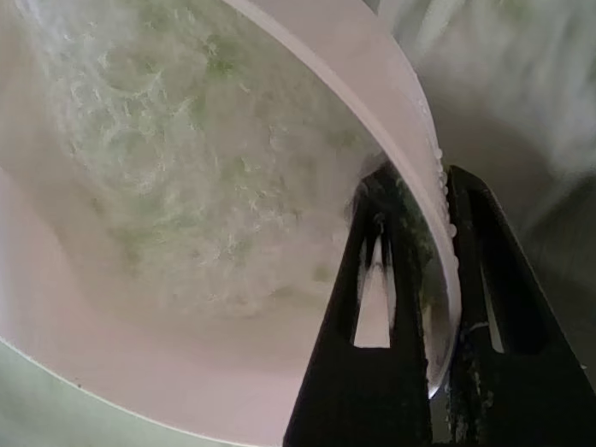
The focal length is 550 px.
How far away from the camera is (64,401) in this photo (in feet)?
1.474

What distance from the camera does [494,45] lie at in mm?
341

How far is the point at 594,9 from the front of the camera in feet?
0.984

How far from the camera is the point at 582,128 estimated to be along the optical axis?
0.341 m

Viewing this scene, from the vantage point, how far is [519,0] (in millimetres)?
317

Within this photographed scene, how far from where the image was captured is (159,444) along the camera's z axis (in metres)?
0.447

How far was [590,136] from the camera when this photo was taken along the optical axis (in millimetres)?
343

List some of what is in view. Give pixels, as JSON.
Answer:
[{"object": "bowl", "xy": [107, 180]}]
